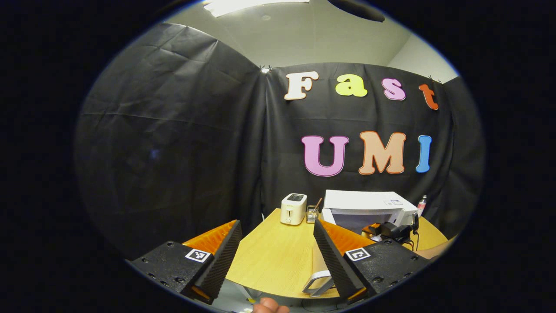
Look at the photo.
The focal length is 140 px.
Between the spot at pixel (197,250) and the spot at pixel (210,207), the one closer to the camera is the spot at pixel (197,250).
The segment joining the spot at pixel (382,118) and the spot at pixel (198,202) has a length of 119cm.
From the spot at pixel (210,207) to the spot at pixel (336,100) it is 107cm.
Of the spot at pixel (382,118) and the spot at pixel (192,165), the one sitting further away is the spot at pixel (382,118).
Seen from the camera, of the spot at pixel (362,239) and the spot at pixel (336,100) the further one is the spot at pixel (336,100).
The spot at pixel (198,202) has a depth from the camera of 52cm.
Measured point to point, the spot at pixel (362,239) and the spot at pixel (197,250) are 13cm apart.
